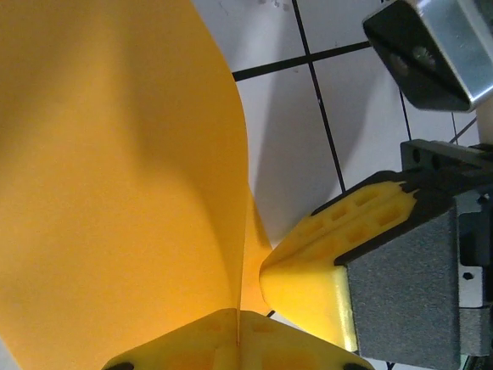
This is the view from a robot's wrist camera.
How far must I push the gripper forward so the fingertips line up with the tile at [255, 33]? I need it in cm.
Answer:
The tile at [255, 33]: 9.8 cm.
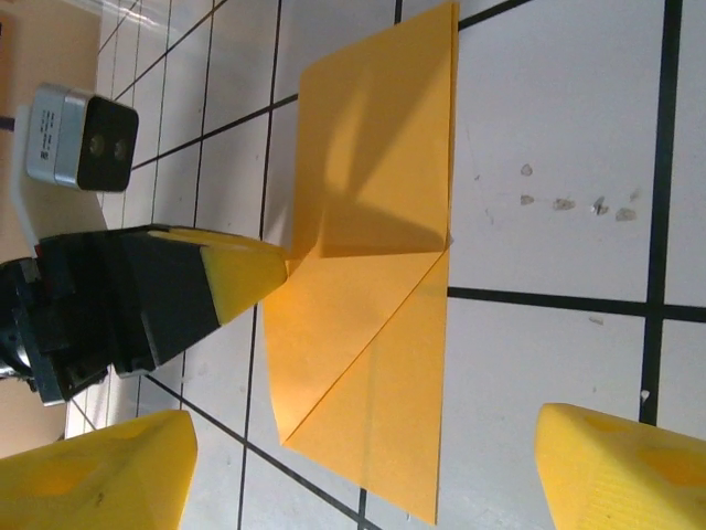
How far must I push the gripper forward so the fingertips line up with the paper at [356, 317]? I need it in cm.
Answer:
The paper at [356, 317]: 9.6 cm.
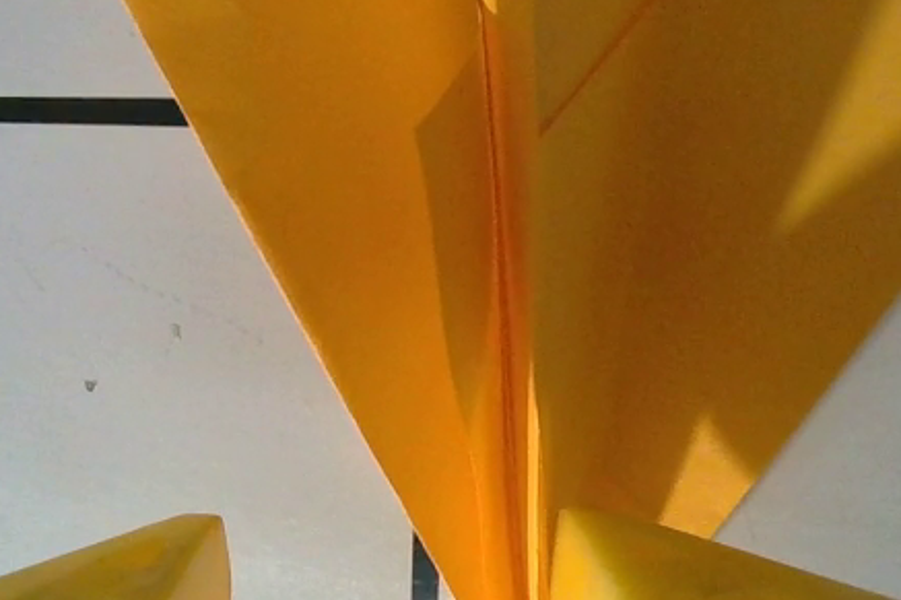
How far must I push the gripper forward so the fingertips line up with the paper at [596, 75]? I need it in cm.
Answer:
The paper at [596, 75]: 2.1 cm.
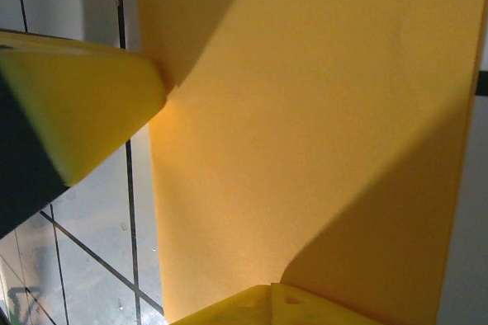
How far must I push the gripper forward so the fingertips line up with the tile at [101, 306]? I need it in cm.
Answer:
The tile at [101, 306]: 6.6 cm.
